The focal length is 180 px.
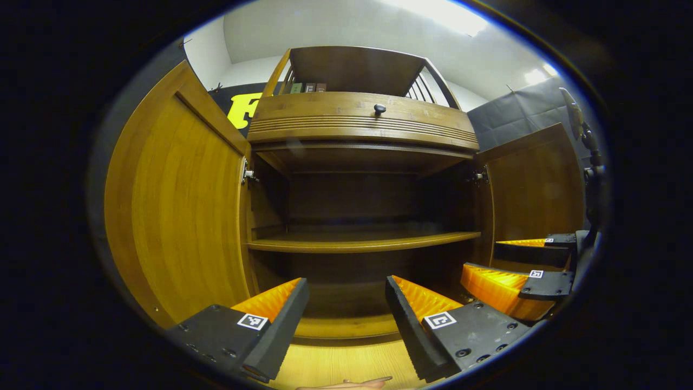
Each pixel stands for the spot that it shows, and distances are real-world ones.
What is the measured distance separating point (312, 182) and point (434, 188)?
0.47 m

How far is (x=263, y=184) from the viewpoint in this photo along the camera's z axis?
39.7cm

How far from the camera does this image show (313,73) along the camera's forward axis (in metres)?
0.59

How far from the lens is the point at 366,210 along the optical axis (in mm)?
667

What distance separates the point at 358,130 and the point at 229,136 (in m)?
0.24

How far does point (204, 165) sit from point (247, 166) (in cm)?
12.8

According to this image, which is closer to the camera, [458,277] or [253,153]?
[253,153]

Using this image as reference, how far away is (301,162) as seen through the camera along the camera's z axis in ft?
1.64

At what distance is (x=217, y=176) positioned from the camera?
19.5 cm

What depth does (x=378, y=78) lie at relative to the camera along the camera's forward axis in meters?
0.62

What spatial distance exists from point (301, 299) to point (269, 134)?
1.096ft

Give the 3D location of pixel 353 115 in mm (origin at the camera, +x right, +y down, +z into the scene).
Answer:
(22, -201, 330)

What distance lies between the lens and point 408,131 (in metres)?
0.33

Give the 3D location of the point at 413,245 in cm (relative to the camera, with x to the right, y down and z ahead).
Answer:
(14.1, 10.8, 31.8)

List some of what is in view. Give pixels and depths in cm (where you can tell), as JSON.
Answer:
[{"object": "shoe cabinet", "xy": [360, 121], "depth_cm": 32.8}, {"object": "pale wooden floor", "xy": [346, 366]}]

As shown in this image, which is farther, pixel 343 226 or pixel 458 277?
pixel 343 226

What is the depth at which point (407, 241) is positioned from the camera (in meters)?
0.34

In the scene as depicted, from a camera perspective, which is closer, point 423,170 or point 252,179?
point 252,179
